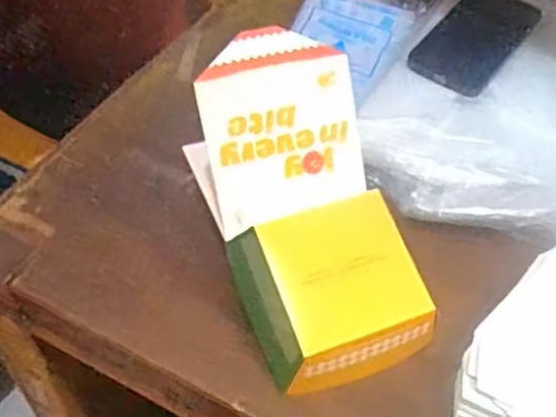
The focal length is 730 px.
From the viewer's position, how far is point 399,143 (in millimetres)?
570

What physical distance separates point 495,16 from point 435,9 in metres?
0.056

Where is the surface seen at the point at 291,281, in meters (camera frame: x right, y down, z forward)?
(0.008, 0.044, 0.441)

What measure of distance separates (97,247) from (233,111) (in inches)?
6.60

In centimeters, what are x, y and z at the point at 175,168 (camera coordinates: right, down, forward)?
(-8.4, -3.3, 60.1)

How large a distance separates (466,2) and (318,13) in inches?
5.43

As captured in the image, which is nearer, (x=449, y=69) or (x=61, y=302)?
(x=61, y=302)

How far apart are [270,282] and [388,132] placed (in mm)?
191

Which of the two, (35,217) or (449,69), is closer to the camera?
(35,217)

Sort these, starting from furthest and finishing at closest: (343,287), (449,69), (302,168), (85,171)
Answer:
(449,69) > (85,171) > (302,168) > (343,287)

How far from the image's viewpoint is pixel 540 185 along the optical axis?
534mm

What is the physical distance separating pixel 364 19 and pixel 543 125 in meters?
0.194

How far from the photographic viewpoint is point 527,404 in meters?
0.426

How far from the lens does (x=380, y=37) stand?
66.6 centimetres

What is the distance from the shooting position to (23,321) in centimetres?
54.5

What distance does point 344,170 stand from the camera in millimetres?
510

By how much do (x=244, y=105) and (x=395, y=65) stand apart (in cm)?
21.4

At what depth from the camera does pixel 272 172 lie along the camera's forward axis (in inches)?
19.52

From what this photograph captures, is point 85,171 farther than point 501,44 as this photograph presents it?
No

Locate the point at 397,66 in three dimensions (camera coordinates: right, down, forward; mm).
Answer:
(106, -125, 637)

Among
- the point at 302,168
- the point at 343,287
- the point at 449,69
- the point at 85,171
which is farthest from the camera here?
the point at 449,69

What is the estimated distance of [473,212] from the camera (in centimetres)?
52.9

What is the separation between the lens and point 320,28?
26.33 inches
